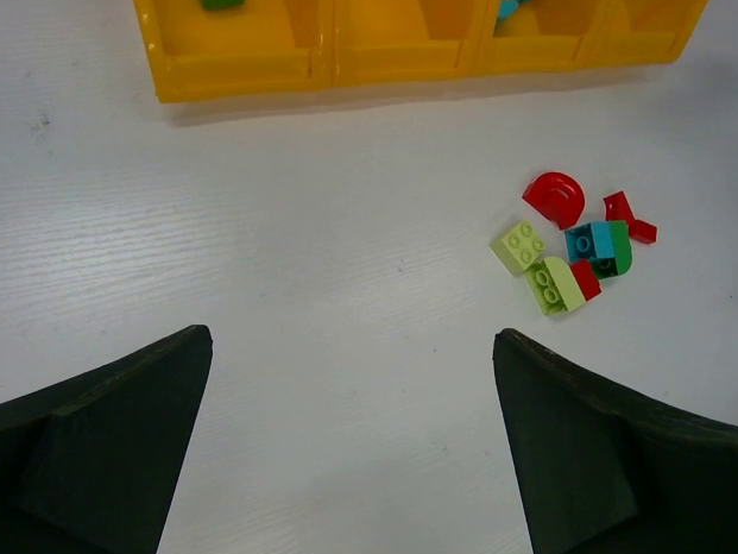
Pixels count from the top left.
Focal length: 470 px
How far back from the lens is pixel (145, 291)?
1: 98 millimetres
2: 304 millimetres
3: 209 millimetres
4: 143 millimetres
2: 304 millimetres
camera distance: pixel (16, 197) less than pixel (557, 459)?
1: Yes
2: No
2: No
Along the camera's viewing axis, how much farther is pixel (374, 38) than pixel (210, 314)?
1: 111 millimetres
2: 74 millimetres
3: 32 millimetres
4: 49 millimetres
2: 74 millimetres
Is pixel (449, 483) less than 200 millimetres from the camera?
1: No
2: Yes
1: No
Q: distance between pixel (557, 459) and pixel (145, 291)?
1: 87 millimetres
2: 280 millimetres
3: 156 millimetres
2: 280 millimetres
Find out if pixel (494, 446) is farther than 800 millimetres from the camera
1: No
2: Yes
1: No
